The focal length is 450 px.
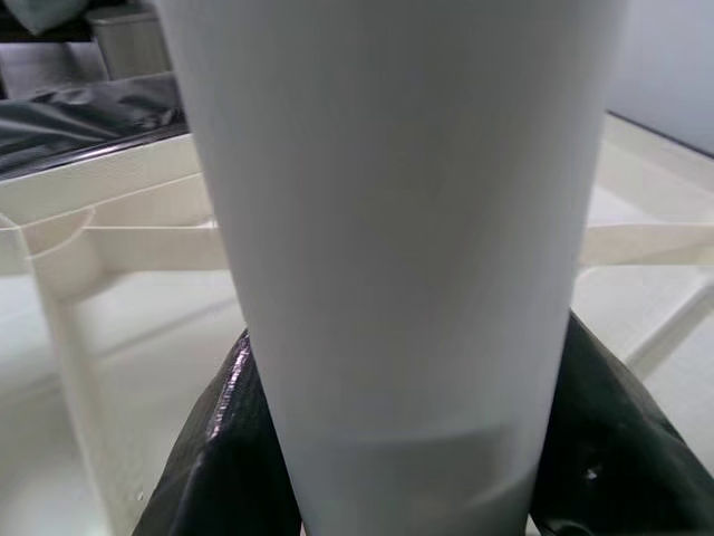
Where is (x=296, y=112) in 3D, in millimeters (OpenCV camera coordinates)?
(-6, -14, 43)

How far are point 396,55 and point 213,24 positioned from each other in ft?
0.059

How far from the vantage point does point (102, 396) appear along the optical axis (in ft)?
0.761

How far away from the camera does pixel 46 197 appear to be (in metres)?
0.307

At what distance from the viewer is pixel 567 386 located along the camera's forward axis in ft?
0.198

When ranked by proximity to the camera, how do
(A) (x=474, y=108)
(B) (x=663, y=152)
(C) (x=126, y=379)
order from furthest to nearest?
(B) (x=663, y=152) → (C) (x=126, y=379) → (A) (x=474, y=108)

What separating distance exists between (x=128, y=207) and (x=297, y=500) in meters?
0.317

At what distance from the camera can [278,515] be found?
0.205 feet

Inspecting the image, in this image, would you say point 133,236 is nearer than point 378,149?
No

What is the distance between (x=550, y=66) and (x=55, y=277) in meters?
0.302

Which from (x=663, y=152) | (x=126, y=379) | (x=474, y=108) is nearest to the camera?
(x=474, y=108)

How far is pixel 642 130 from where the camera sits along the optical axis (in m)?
0.425

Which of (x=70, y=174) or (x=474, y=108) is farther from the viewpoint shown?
(x=70, y=174)

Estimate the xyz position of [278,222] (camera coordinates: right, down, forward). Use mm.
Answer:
(-9, -4, 50)

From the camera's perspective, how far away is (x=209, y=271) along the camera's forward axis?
31.1cm

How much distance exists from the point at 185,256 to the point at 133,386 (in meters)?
0.098

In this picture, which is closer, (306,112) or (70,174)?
(306,112)

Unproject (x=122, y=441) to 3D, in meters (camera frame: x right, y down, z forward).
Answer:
(-0.115, 0.087, 0.216)

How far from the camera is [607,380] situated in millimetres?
61

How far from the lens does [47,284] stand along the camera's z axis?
0.860ft

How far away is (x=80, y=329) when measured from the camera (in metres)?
0.260

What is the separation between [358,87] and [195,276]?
28.7 cm

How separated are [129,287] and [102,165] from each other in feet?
0.345
